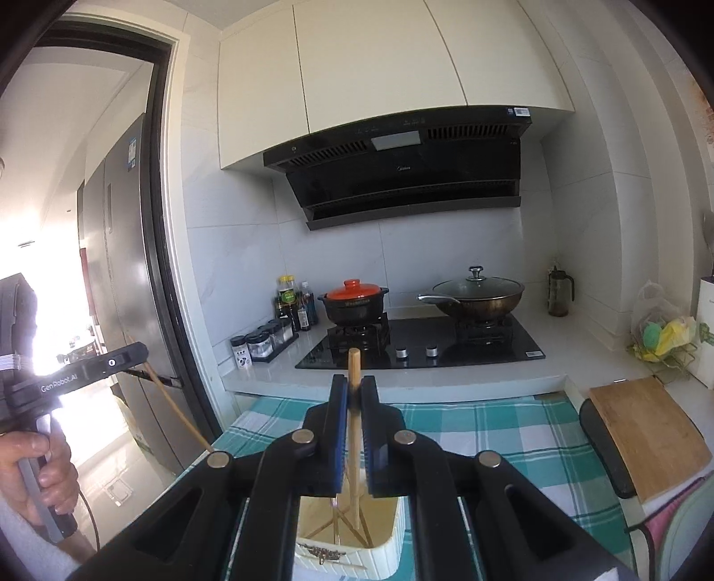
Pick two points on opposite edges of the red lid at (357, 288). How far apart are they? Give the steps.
True span: about 17.2 cm
Opposite edges: (329, 292), (378, 286)
Span in pixels = sqrt((378 - 329)^2 + (292 - 286)^2) = 49 px
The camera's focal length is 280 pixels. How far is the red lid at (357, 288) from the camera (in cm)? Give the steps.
Depth = focal length * true span / span in pixels = 280 * 17.2 / 49 = 98.3 cm
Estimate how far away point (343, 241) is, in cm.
118.6
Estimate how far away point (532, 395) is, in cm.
55.0
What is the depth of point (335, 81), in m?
0.653
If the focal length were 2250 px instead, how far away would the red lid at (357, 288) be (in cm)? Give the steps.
Depth = focal length * true span / span in pixels = 2250 * 17.2 / 49 = 789.8 cm
